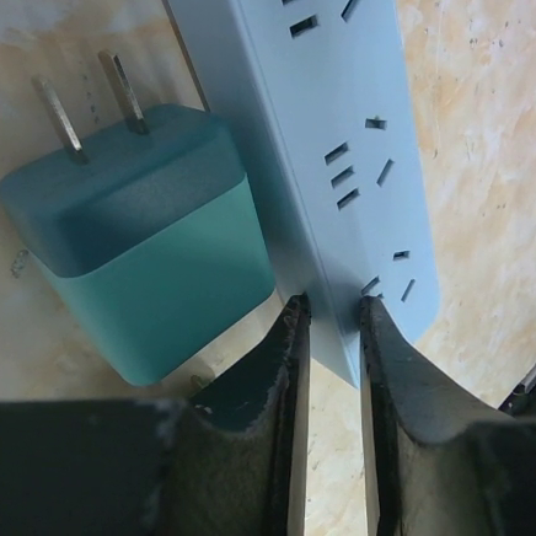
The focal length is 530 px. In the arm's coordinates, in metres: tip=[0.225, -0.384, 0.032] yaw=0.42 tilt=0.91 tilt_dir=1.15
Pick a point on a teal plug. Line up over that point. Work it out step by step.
Teal plug: at (129, 207)
Spot straight below the gripper: (335, 309)
Gap right in the image ≈ -0.057 m
Gap up in the image ≈ 0.041 m
Image right, in the arm's axes = (cos(yaw), sin(yaw)) = (cos(0.42), sin(0.42)) = (0.913, 0.408)
Image up, in the arm's axes = (-sin(yaw), cos(yaw)) = (-0.408, 0.913)
Move = gap right × image right + gap up × image up = -0.057 × (0.913, 0.408) + 0.041 × (-0.408, 0.913) = (-0.069, 0.014) m
Target = tip + move = (0.225, -0.384) + (-0.069, 0.014) = (0.156, -0.370) m
Length of the move = √((-0.069)² + 0.014²) = 0.070 m
Lined up before moving (within 0.02 m)? 0.070 ≥ 0.02, so no
